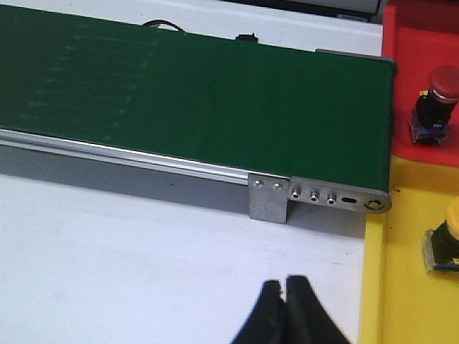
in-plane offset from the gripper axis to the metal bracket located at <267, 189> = left by 0.6 in, down by 2.0 in
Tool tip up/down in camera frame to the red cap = up
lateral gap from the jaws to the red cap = right by 5.7 in
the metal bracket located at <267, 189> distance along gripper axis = 9.2 in
